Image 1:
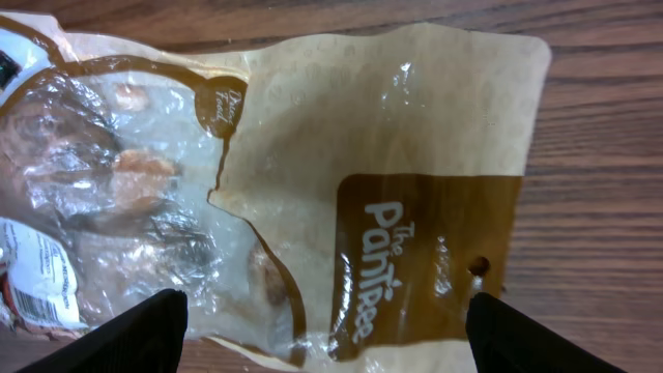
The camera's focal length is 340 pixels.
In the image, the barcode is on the left.
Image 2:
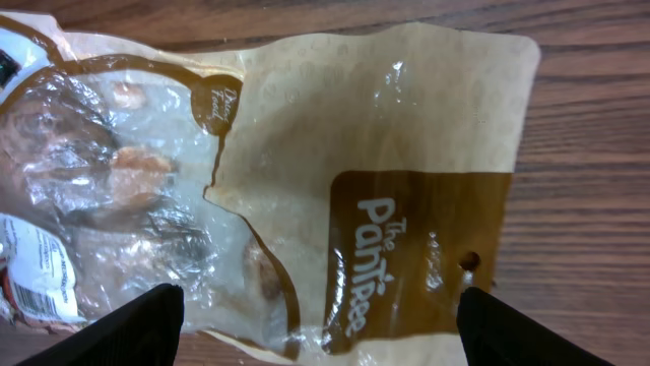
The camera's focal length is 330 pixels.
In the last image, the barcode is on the left.
